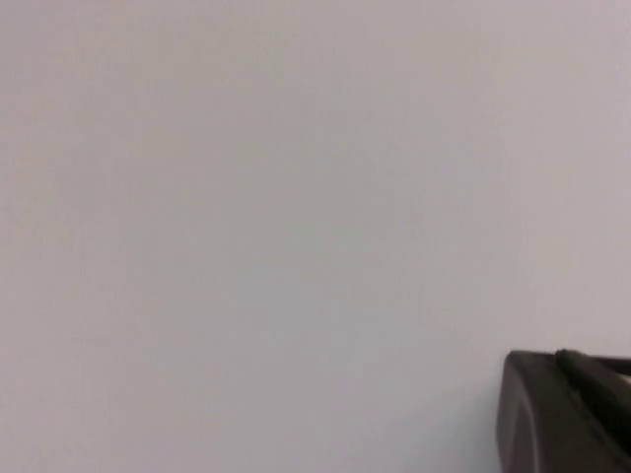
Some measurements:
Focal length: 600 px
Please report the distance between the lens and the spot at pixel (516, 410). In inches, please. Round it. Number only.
4
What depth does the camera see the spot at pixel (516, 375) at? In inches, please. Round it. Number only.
4
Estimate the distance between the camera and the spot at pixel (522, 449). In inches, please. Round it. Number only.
4
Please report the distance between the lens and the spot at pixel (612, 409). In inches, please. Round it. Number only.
4
